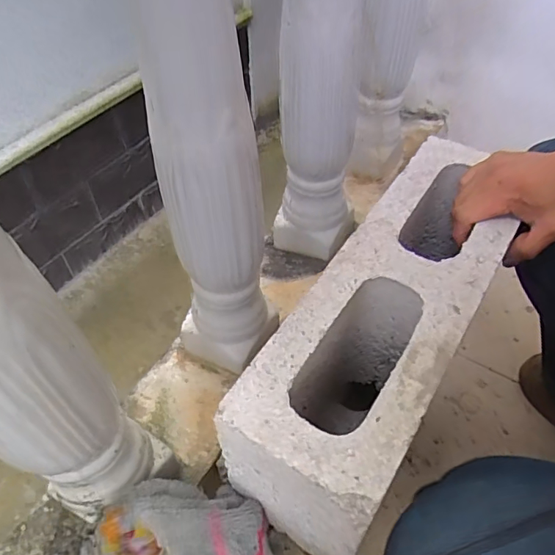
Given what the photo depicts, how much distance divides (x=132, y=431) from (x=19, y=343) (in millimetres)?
223

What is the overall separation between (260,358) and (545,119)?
2.353ft

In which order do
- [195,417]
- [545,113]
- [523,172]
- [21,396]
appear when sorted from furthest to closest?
[545,113] → [195,417] → [523,172] → [21,396]

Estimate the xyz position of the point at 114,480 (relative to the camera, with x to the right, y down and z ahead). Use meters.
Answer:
(-0.146, 0.182, 0.435)

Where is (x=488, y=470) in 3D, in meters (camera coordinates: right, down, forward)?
(0.155, 0.143, 0.368)

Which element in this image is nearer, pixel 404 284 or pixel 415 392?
pixel 415 392

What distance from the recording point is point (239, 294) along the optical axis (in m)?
0.52

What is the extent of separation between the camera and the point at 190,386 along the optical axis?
0.60 meters

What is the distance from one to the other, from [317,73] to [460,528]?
0.42m

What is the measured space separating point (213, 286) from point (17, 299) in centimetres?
25.1

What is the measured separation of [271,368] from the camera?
0.36 meters

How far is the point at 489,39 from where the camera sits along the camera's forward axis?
786mm

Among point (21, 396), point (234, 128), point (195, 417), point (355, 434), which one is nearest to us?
point (21, 396)

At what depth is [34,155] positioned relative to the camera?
2480mm

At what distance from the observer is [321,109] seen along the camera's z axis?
0.54 meters

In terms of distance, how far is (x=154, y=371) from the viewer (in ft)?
2.03

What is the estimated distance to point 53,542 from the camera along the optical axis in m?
0.49

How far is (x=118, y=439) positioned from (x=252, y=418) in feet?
0.51

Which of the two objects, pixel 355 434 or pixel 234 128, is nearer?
pixel 355 434

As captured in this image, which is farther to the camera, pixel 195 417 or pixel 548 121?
pixel 548 121

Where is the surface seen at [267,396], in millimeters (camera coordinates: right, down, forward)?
(-7, 83, 341)

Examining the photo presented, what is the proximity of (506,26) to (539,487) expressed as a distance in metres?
0.70

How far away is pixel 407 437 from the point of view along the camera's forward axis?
1.057 ft
